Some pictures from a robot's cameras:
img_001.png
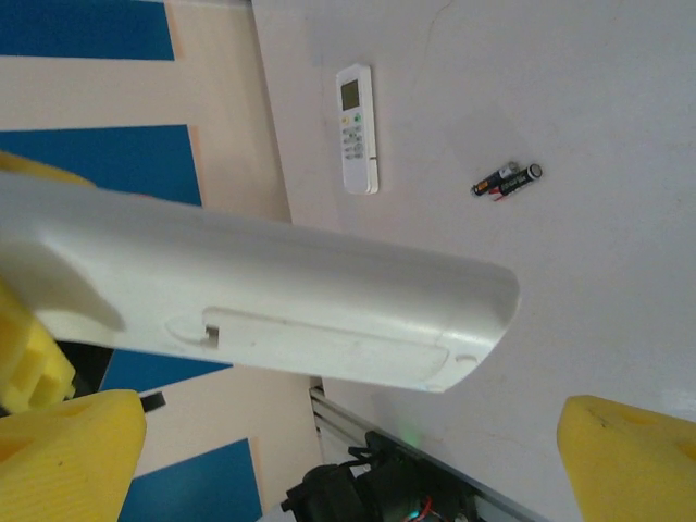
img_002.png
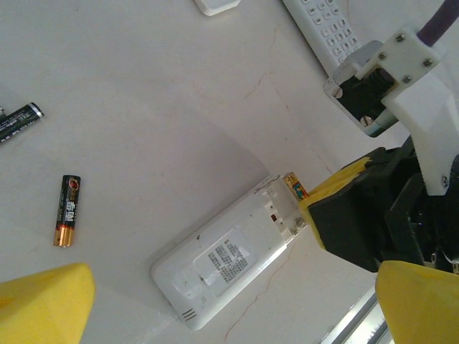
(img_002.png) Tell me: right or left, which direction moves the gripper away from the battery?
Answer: right
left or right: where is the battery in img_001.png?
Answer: right
